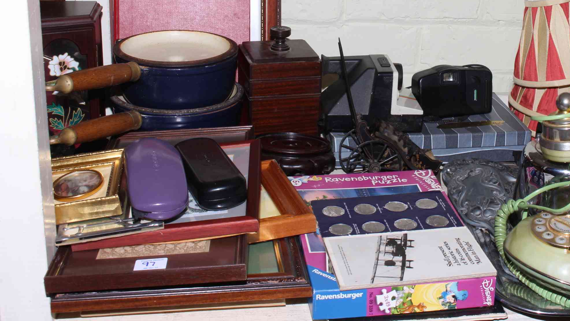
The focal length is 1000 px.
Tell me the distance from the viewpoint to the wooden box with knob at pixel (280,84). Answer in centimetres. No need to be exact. 147
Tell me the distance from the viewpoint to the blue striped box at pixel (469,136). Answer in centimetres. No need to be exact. 152
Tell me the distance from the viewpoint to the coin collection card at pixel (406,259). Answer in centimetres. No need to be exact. 119
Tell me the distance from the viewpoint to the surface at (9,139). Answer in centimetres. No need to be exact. 113
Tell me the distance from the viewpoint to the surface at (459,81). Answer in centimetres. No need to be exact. 154
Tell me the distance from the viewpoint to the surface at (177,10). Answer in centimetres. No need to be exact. 159
